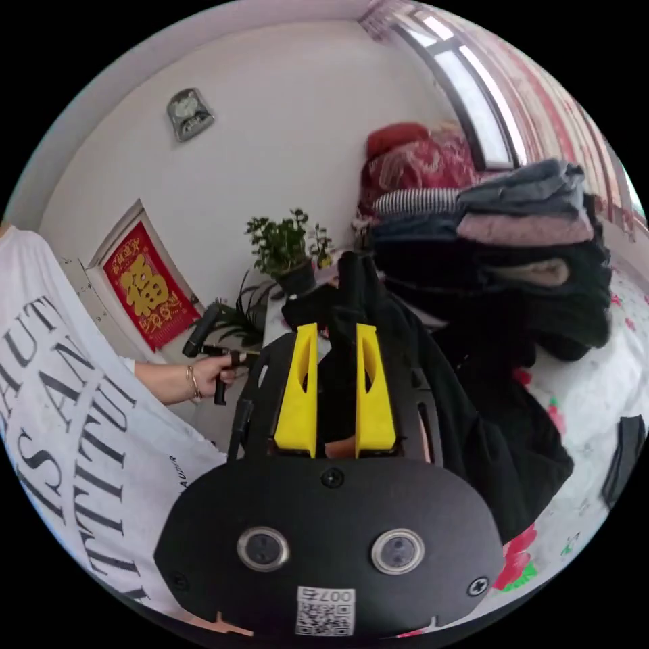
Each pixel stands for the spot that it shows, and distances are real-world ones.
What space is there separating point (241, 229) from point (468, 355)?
137.4 centimetres

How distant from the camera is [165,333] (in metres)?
1.39

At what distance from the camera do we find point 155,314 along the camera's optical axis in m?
1.27

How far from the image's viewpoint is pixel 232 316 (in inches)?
45.98

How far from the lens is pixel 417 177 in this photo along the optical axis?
67.6 centimetres

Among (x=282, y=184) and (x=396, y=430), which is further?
(x=282, y=184)

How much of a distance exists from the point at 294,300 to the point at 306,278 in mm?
128

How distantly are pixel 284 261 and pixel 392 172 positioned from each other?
0.76 m

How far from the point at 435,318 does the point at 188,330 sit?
180.3 centimetres

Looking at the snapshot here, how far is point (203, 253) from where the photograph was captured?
3.611ft

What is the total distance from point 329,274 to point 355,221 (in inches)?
20.01

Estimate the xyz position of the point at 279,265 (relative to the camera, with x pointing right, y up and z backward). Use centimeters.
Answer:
(-20.8, 29.0, -79.7)

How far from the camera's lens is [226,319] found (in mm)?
1143

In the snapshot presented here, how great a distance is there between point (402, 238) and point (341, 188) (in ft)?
3.11

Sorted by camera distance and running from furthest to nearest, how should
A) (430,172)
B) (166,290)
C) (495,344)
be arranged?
(166,290) → (430,172) → (495,344)

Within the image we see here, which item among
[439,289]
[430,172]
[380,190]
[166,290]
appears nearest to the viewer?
[439,289]

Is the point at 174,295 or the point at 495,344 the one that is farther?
the point at 174,295

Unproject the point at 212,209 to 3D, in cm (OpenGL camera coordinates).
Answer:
(-75.4, 79.9, -97.3)

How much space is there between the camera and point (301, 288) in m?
0.86

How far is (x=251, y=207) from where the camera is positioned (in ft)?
3.42

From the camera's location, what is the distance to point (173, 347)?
4.839 feet

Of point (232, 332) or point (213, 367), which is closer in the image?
point (213, 367)

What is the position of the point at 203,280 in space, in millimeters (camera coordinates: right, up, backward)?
(-902, 369, -1190)
